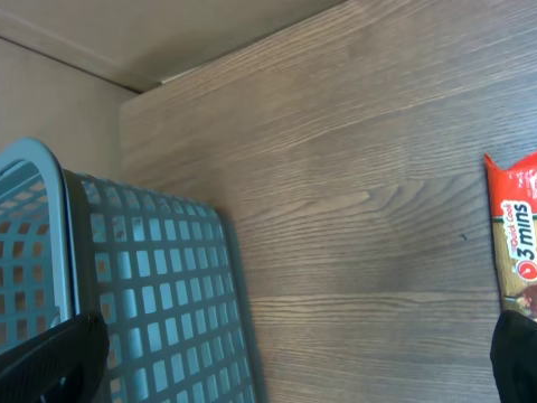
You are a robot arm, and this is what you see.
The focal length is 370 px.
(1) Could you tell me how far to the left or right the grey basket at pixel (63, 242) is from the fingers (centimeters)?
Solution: 18.1 centimeters left
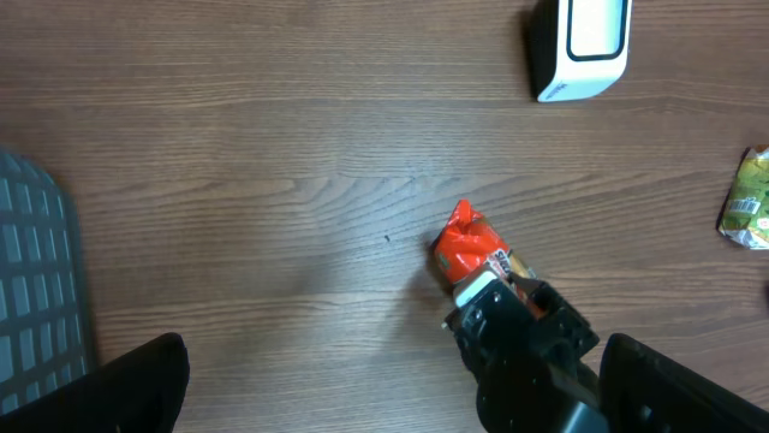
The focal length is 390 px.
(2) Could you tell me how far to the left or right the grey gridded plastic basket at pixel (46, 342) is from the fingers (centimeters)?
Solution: 24.8 centimeters left
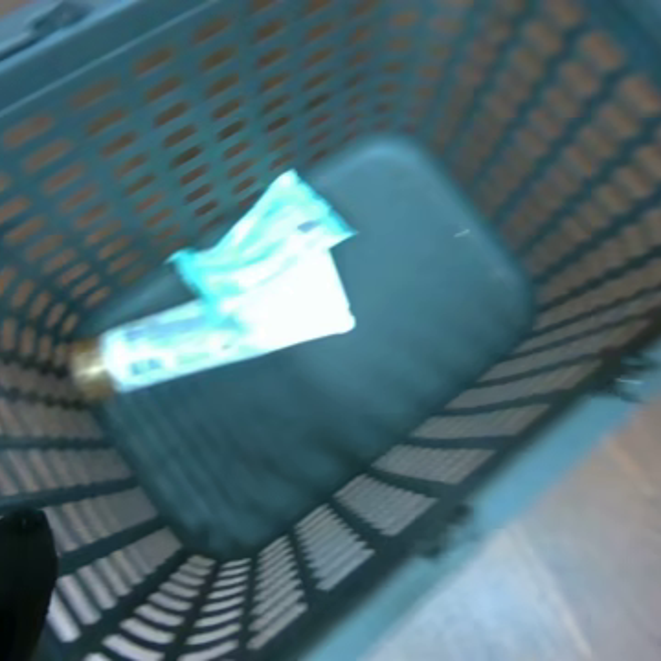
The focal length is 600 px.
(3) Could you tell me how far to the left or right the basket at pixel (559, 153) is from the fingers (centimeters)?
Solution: 13.8 centimeters right
